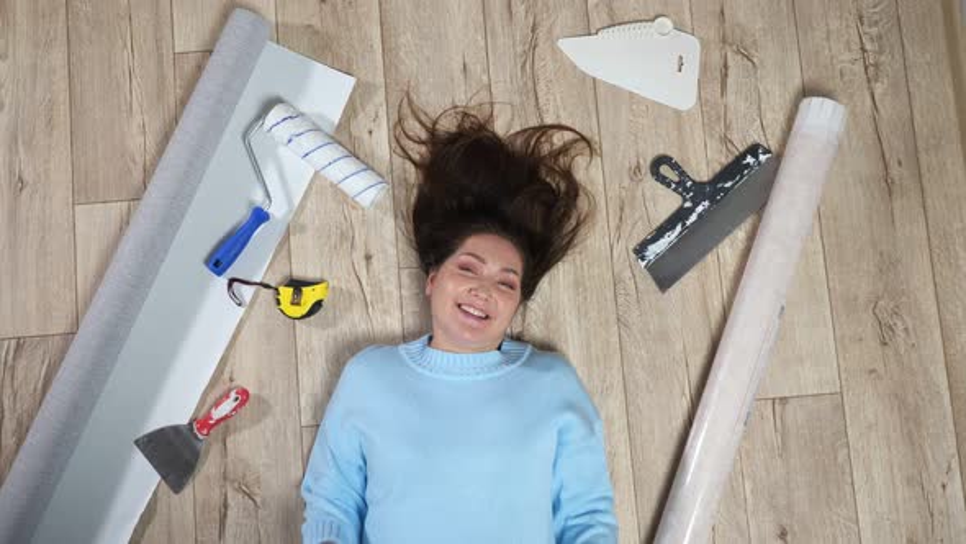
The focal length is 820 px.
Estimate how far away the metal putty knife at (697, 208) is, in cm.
148.5
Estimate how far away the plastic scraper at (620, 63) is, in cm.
151.7
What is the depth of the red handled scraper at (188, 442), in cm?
139.6
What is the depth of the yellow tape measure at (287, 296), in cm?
140.9
